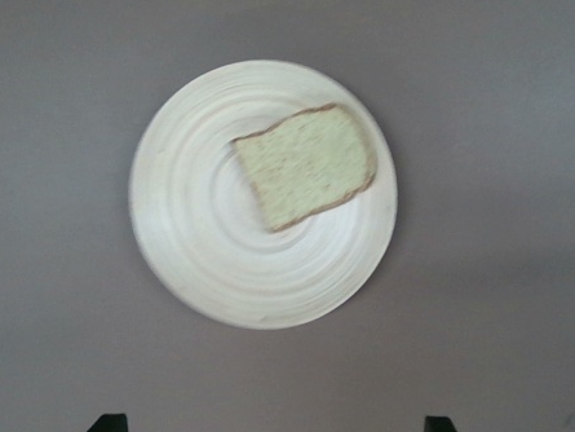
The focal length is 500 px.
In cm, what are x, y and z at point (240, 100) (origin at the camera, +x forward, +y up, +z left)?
(58.0, 13.0, 5.2)

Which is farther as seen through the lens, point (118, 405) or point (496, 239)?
point (118, 405)

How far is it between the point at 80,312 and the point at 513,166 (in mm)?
565

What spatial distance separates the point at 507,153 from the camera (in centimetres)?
59.1

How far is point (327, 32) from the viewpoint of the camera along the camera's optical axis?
0.597m

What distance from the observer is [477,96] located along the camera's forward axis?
0.589 m

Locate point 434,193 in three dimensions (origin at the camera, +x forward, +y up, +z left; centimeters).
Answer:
(60.3, 2.7, -17.8)

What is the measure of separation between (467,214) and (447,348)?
0.559 ft

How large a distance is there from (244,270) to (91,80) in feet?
0.953

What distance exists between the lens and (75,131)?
0.623 metres

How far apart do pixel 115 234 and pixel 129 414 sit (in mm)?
237

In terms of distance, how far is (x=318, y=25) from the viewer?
0.597 meters

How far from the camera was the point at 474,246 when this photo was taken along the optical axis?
0.602 meters

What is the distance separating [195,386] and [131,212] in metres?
0.236

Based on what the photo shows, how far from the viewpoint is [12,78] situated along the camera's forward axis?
0.620 m

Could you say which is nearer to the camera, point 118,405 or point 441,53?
point 441,53

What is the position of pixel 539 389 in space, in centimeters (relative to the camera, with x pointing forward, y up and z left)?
(60.8, -22.1, -32.2)

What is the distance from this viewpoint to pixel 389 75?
1.956ft

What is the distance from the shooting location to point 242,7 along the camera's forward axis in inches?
23.67

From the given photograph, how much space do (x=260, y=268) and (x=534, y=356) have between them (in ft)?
1.187

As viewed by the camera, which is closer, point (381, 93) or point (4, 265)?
point (381, 93)
